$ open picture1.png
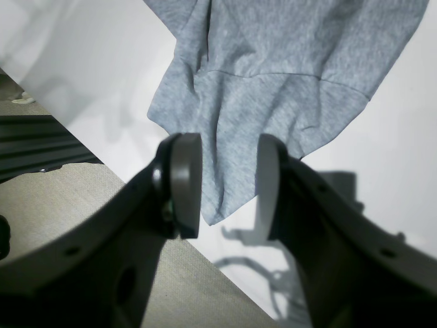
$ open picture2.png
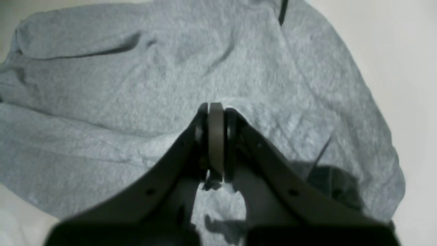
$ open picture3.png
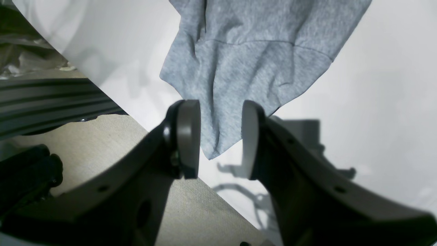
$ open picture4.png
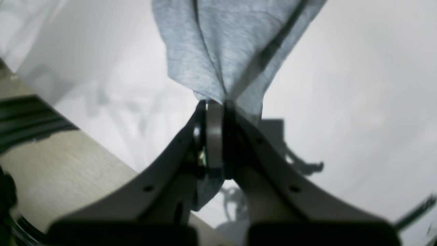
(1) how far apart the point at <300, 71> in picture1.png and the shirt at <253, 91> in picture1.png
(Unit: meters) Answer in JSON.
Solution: {"estimate_m": 0.047}
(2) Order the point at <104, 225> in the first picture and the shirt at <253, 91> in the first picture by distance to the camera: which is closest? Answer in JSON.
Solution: {"estimate": "point at <104, 225> in the first picture"}
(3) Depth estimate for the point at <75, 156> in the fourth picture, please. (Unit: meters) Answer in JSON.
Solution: {"estimate_m": 0.964}
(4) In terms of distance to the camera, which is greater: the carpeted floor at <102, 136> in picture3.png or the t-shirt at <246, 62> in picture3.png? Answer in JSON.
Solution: {"estimate": "carpeted floor"}
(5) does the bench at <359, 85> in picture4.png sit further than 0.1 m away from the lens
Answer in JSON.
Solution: {"estimate": true}
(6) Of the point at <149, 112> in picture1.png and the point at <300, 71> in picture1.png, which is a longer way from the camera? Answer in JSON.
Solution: {"estimate": "point at <149, 112> in picture1.png"}
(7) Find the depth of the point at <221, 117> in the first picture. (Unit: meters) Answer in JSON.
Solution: {"estimate_m": 0.263}
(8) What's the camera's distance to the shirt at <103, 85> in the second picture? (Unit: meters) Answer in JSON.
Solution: {"estimate_m": 0.288}
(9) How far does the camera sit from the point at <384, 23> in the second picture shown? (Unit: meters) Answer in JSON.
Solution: {"estimate_m": 0.211}
